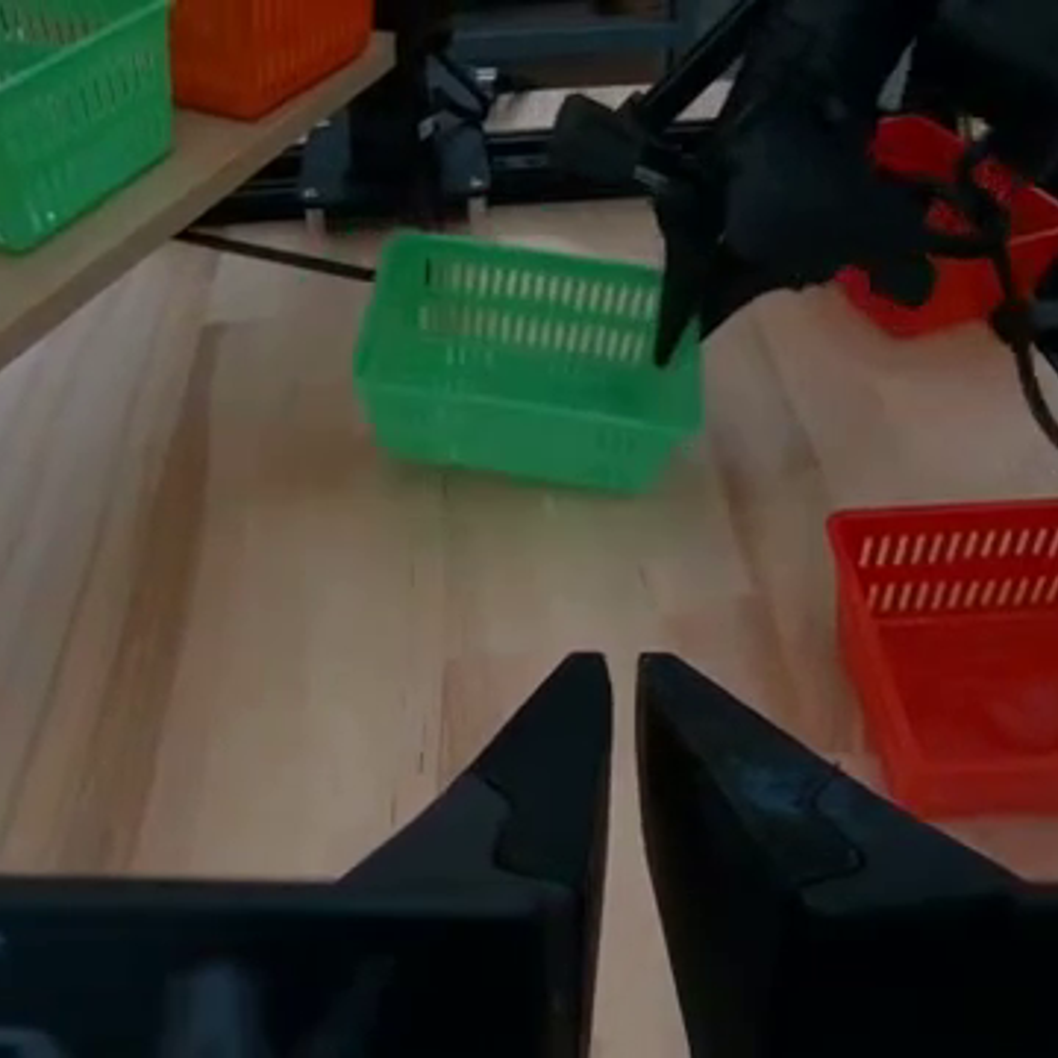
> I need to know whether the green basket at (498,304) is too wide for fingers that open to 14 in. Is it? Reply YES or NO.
NO
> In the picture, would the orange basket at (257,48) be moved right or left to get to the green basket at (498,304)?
right
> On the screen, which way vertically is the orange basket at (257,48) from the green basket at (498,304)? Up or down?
up
